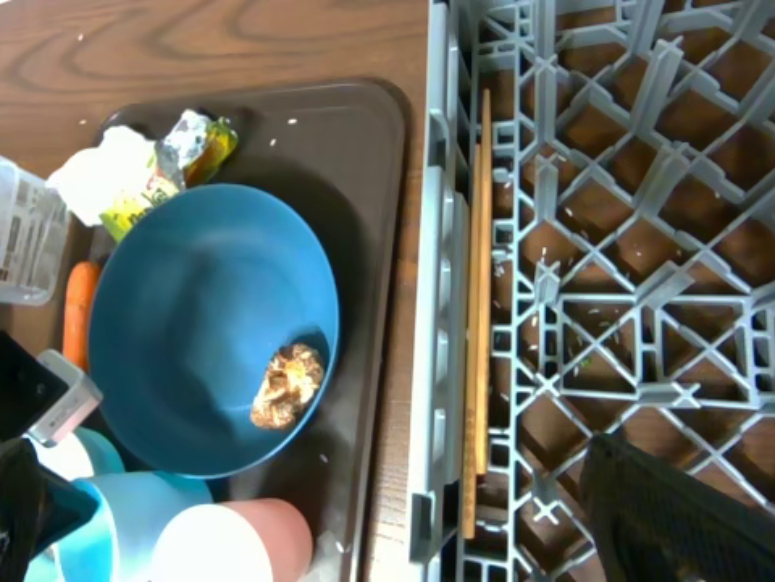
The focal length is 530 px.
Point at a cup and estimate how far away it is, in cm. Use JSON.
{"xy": [252, 539], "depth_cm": 27.9}
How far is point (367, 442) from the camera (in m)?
0.34
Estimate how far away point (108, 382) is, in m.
0.39
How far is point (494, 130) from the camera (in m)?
0.34
